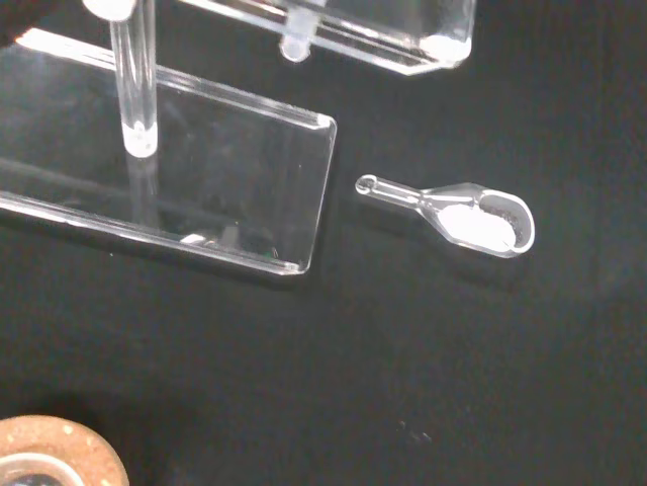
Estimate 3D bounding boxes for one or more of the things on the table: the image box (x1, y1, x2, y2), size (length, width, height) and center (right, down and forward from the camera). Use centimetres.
1. clear scoop with powder: [356, 175, 535, 258], [10.3, 3.2, 2.3], [7.1, -1.8, 34.7] cm

